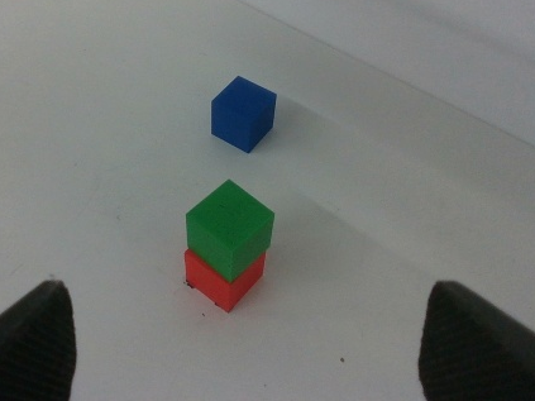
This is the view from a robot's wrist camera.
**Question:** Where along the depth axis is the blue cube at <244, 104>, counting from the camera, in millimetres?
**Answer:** 581

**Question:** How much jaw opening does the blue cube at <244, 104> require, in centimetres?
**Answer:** 6.9

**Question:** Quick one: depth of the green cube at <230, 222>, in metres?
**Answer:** 0.434

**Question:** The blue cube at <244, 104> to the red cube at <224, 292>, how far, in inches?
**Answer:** 7.9

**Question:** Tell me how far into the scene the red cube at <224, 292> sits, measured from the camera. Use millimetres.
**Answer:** 478

